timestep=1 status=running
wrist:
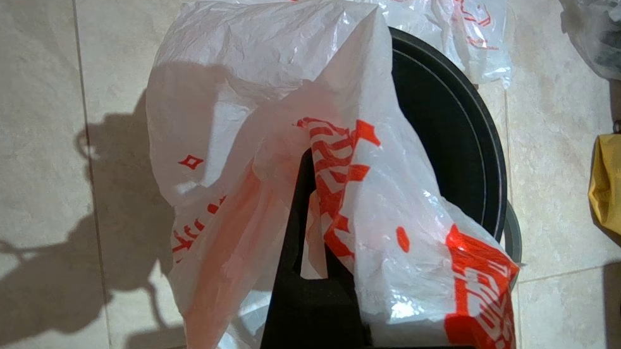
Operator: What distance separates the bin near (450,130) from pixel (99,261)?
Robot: Somewhere around 0.432 m.
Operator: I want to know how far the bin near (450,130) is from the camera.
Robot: Estimated at 0.335 m.
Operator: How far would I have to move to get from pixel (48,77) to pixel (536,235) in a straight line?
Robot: They're about 0.738 m apart.
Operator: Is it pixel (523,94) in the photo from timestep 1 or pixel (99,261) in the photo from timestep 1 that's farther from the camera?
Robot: It's pixel (523,94) in the photo from timestep 1.
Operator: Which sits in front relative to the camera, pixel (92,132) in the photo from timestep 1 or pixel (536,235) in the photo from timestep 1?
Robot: Pixel (92,132) in the photo from timestep 1, it seems.
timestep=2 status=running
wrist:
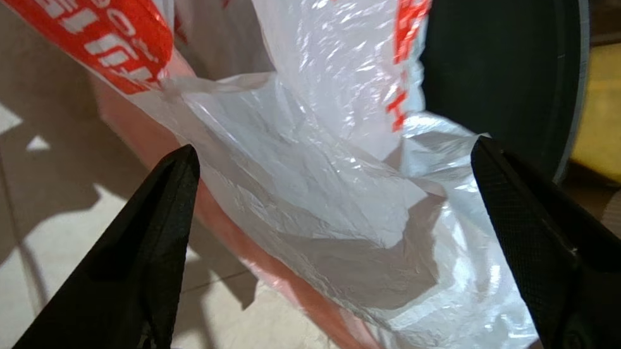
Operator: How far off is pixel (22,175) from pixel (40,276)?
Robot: 0.091 m or so.
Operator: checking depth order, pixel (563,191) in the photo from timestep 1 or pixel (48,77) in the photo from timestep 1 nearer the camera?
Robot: Pixel (48,77) in the photo from timestep 1 sits closer.
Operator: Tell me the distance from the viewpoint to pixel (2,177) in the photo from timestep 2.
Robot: 0.331 m from the camera.
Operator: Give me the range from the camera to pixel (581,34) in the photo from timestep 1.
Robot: The camera is 0.680 m from pixel (581,34) in the photo from timestep 1.
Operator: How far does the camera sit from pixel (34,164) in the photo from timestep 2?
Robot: I'd say 0.343 m.
